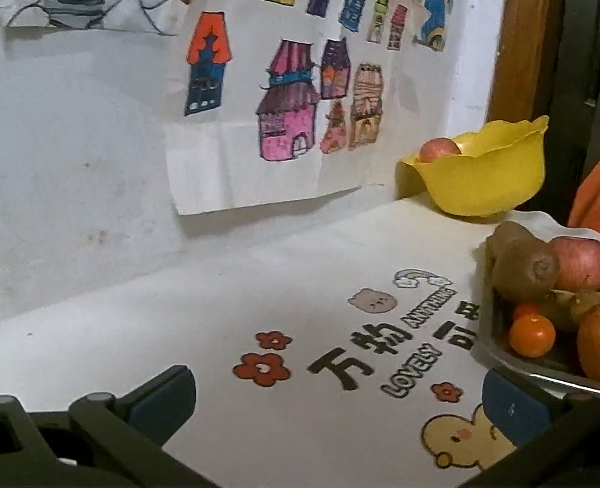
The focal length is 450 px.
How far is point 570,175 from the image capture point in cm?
85.7

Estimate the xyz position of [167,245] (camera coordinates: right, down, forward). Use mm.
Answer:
(-104, 1, 343)

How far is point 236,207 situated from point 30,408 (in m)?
0.250

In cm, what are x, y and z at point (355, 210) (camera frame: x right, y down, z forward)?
(6.7, -4.0, 54.7)

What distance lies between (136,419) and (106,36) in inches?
9.56

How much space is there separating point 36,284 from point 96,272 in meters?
0.047

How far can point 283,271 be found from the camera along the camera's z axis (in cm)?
37.2

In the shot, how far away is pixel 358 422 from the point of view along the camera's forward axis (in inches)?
8.39

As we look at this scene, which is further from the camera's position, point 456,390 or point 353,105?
point 353,105

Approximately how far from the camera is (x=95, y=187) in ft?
0.917

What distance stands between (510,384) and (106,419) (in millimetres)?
109

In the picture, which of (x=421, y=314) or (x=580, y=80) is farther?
(x=580, y=80)

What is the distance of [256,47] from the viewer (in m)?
0.352

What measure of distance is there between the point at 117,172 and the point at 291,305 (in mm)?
155

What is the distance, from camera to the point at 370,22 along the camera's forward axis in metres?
0.466

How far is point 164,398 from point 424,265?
34.6cm

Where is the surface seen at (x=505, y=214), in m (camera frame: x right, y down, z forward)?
(0.324, -0.049, 0.661)

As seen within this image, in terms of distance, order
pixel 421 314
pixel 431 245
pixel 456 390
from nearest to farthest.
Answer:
1. pixel 456 390
2. pixel 421 314
3. pixel 431 245

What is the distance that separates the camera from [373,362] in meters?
0.264

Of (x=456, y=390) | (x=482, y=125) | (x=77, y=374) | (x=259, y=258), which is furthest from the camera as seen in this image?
(x=482, y=125)

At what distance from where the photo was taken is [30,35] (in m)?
0.206

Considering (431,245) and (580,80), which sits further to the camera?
(580,80)

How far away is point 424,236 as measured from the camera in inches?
19.93
